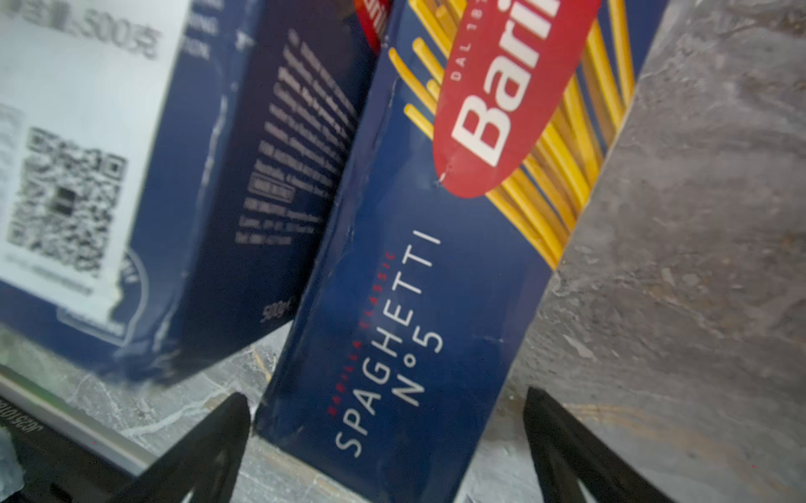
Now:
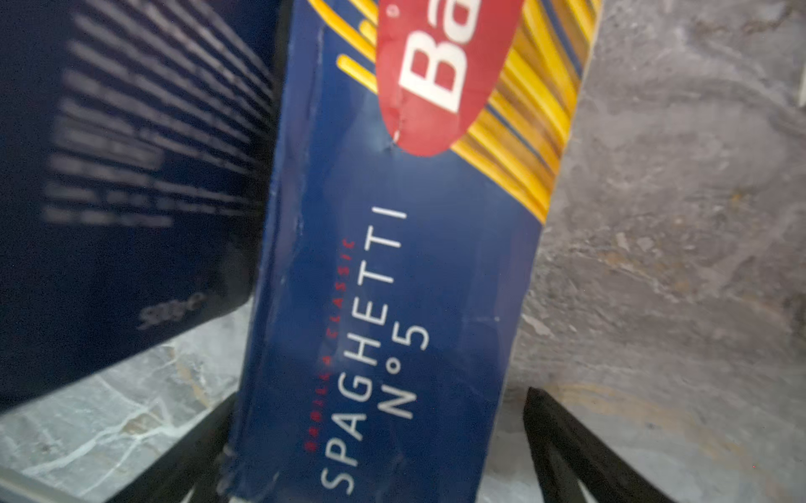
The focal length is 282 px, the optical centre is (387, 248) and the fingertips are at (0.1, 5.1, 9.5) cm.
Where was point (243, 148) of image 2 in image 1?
[335, 180]
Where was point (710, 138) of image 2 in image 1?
[760, 185]
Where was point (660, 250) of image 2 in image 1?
[706, 287]
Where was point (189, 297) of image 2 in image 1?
[289, 299]
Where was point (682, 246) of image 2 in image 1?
[729, 284]
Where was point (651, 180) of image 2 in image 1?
[699, 221]
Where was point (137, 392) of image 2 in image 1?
[218, 374]
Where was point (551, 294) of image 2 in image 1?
[595, 320]
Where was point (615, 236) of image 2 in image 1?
[660, 271]
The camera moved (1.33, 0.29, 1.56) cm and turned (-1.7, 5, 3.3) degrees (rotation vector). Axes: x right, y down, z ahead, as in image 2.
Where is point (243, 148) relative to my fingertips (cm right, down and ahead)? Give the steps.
In image 1: (335, 180)
Lens distortion: small
Without the rotation = (335, 180) rotated by (1.7, -5, -3.3) degrees = (304, 173)
Parallax in x = 304 - 243 = 61 px
Pixels from centre = 304 - 387 = -83 px
Depth = (focal length * move right - pixels from centre * move ahead) / parallax = (282 * 1.33 - (-83) * 1.56) / 61 = (375.06 - (-129.48)) / 61 = 504.54 / 61 = 8.3 cm
Right of the camera ≈ -4.2 cm
Down from the camera ≈ -2.7 cm
From the fingertips = (right, down, depth) - fingertips = (-4.2, -2.7, 8.3) - (0.1, 5.1, 9.5) = (-4.3, -7.8, -1.2) cm
Between the fingers? no
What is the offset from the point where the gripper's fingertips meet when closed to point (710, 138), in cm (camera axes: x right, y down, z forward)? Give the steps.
In image 1: (760, 185)
Lens distortion: small, but non-square pixels can throw off triangulation
Estimated depth ≈ 8.9 cm
Right of the camera ≈ 10.3 cm
Down from the camera ≈ -3.2 cm
From the fingertips = (right, down, depth) - fingertips = (10.3, -3.2, 8.9) - (0.1, 5.1, 9.5) = (10.2, -8.3, -0.6) cm
Between the fingers? no
